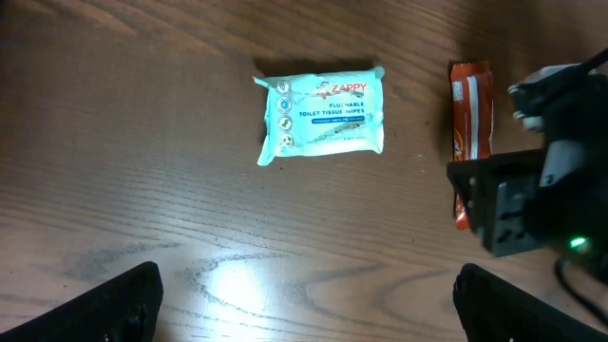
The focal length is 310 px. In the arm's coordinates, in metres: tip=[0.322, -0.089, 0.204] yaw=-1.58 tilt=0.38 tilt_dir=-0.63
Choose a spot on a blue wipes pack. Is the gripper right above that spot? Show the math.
Blue wipes pack: at (324, 118)
Where the gripper would land: (254, 174)
Error right in the picture ≈ 0.061 m
Error up in the picture ≈ 0.055 m
Picture right, in the arm's axes = (cos(yaw), sin(yaw)) = (cos(-1.58), sin(-1.58)) = (-0.009, -1.000)
Picture up, in the arm's axes = (-sin(yaw), cos(yaw)) = (1.000, -0.009)
Move = error right · picture right + error up · picture up = 0.061 · (-0.009, -1.000) + 0.055 · (1.000, -0.009) = (0.054, -0.061) m
New position = tip + move = (0.322, -0.089) + (0.054, -0.061) = (0.376, -0.150) m
Distance to move = √(0.054² + (-0.061)²) = 0.081 m
Lined up (within 0.02 m)? 0.081 ≥ 0.02, so no
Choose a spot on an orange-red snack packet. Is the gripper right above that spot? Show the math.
Orange-red snack packet: at (471, 79)
Where the gripper would land: (254, 174)
Error right in the picture ≈ 0.232 m
Error up in the picture ≈ 0.100 m
Picture right, in the arm's axes = (cos(yaw), sin(yaw)) = (cos(-1.58), sin(-1.58)) = (-0.009, -1.000)
Picture up, in the arm's axes = (-sin(yaw), cos(yaw)) = (1.000, -0.009)
Move = error right · picture right + error up · picture up = 0.232 · (-0.009, -1.000) + 0.100 · (1.000, -0.009) = (0.098, -0.233) m
New position = tip + move = (0.322, -0.089) + (0.098, -0.233) = (0.420, -0.322) m
Distance to move = √(0.098² + (-0.233)²) = 0.253 m
Lined up (within 0.02 m)? 0.253 ≥ 0.02, so no
